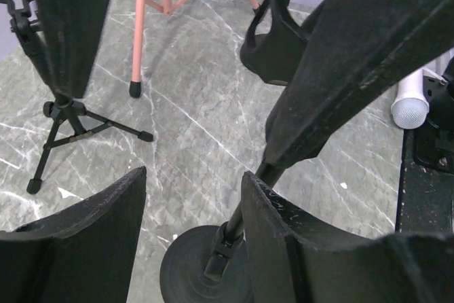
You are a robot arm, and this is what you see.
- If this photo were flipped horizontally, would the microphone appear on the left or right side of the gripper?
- left
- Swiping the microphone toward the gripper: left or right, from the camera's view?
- left
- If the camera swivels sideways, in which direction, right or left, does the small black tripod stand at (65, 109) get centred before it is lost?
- left
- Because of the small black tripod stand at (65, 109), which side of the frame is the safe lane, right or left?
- right
